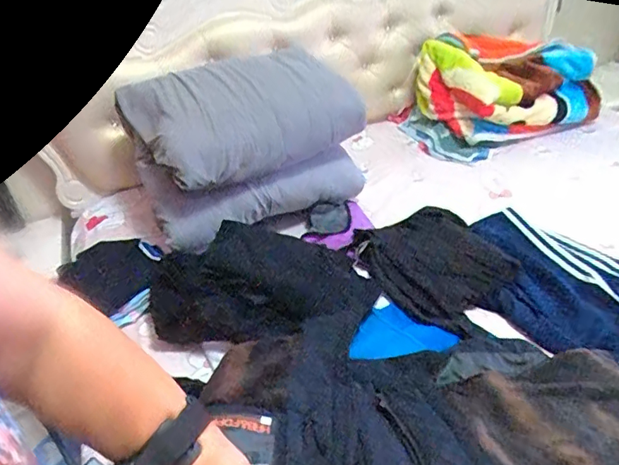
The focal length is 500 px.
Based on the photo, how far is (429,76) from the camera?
161.9cm

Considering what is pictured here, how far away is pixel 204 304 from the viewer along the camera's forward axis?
0.94 meters

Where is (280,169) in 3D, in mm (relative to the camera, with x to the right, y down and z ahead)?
(-67, -148, 1170)

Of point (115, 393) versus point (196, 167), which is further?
point (196, 167)

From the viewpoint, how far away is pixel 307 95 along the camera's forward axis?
3.867 ft

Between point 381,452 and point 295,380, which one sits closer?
point 381,452

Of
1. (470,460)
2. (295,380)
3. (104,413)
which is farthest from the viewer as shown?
(295,380)

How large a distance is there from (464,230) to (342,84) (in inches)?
18.26

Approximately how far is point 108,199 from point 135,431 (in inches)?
47.20

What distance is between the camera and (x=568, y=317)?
87.3cm

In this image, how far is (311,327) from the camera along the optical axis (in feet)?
2.82

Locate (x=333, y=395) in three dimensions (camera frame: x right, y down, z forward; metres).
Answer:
(0.033, 0.224, 0.683)

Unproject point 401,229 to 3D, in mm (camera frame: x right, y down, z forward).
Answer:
(208, -8, 1127)

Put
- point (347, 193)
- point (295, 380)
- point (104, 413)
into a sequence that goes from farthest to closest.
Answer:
1. point (347, 193)
2. point (295, 380)
3. point (104, 413)

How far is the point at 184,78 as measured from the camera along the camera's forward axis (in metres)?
1.21

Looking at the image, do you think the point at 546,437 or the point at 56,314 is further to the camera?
the point at 546,437

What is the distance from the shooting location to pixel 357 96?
1203mm

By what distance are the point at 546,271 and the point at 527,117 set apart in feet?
2.60

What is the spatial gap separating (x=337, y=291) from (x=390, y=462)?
17.99 inches

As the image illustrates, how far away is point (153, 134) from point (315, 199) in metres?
0.41

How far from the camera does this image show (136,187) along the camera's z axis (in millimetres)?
1413

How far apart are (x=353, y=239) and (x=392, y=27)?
971 millimetres

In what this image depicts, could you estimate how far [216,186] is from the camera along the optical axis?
3.675 ft
